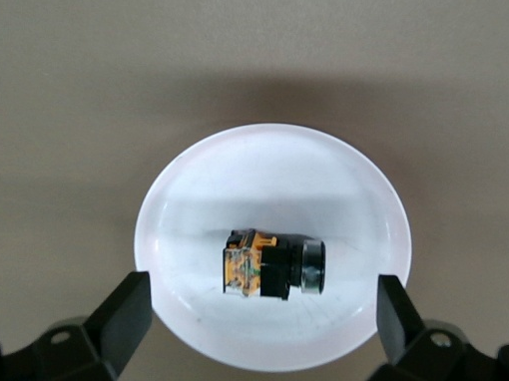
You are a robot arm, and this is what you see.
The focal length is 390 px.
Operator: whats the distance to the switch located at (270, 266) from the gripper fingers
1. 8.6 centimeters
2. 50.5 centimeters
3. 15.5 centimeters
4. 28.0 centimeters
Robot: 1
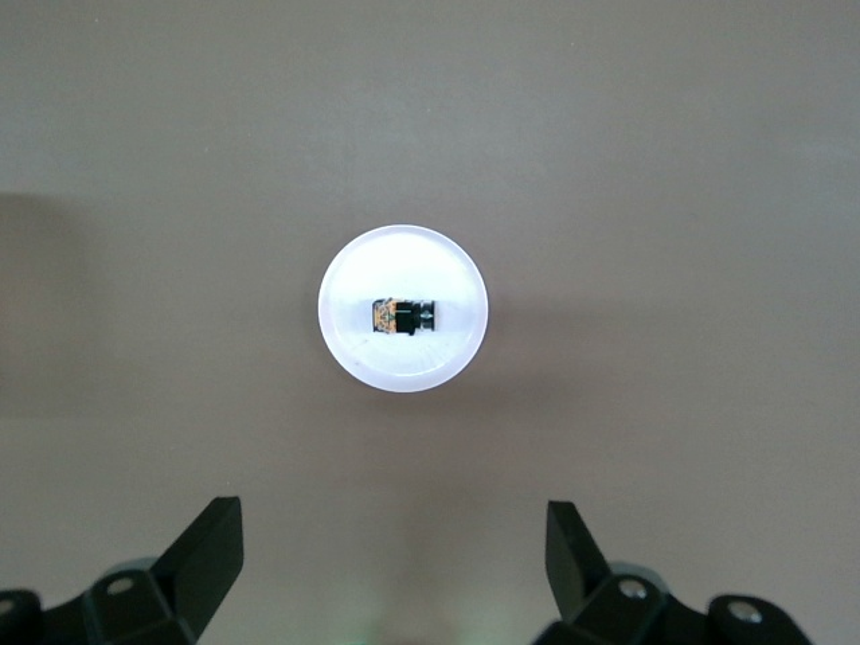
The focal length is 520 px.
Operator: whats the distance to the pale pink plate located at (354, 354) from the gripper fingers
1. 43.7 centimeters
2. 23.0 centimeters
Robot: 1
